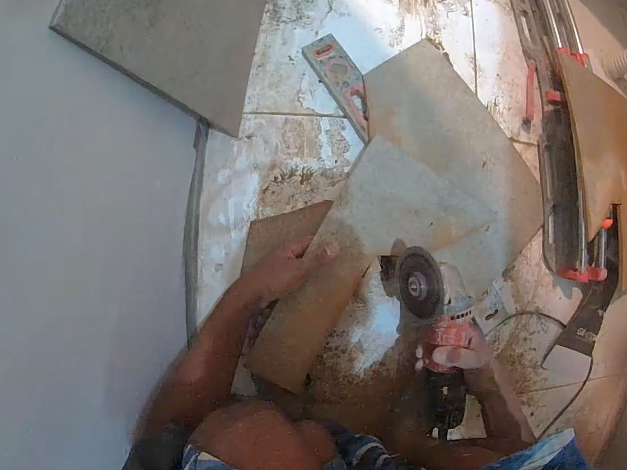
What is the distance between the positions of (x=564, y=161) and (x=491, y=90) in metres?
0.205

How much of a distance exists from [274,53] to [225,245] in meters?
0.344

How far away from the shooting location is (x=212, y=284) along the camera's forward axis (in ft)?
1.873

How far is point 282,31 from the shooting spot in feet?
1.780

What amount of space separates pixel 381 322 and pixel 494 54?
1.797ft

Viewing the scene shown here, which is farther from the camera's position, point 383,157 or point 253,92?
point 253,92

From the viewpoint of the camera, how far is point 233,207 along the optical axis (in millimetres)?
555

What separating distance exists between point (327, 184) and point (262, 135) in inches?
5.43

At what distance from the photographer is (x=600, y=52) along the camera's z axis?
1.681 feet

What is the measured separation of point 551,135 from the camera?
0.522 meters

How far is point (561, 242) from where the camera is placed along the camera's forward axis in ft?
1.764

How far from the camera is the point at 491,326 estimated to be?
52.4 centimetres

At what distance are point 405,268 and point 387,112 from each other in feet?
0.810

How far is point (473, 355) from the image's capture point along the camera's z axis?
38.9 centimetres

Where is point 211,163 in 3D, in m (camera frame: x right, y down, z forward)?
(-0.173, -0.118, 0.553)

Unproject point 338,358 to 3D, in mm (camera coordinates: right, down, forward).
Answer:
(39, 210, 560)

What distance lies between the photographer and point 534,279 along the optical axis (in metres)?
0.543

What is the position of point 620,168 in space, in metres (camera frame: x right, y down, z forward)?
(0.547, -0.125, 0.428)

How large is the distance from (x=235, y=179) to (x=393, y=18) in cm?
40.8
